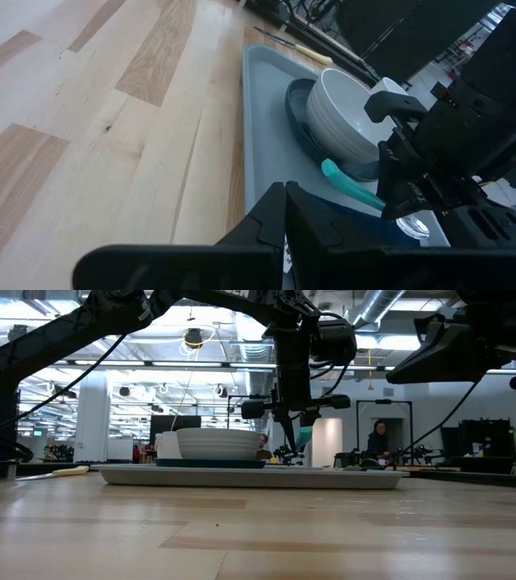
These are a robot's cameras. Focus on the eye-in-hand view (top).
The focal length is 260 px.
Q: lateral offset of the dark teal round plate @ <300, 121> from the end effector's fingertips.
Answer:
Maybe 4.8 cm to the right.
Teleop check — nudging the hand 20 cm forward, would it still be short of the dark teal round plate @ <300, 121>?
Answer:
yep
